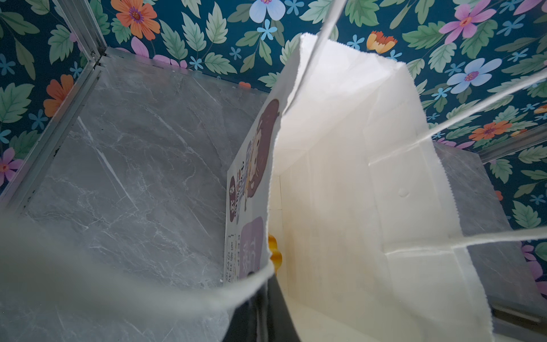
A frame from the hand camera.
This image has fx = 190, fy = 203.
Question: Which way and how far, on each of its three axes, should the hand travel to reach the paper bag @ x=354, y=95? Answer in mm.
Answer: 89 millimetres to the right, 68 millimetres up, 129 millimetres forward

